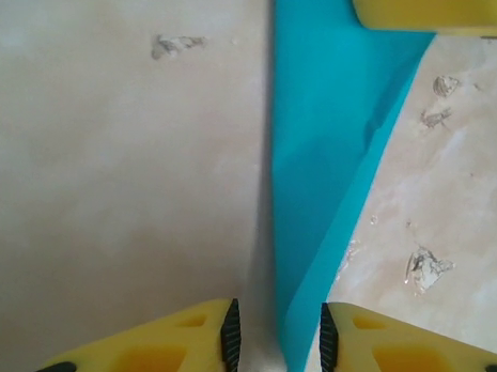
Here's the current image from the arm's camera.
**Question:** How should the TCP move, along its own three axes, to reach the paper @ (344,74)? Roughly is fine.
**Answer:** Right by 0.02m, up by 0.05m and forward by 0.04m

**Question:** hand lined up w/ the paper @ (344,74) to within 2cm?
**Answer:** Nope

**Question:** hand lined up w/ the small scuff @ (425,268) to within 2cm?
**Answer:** Nope

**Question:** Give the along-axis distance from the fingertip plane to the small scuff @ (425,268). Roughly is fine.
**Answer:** 0.03m

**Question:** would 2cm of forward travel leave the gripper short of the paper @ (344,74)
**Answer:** Yep

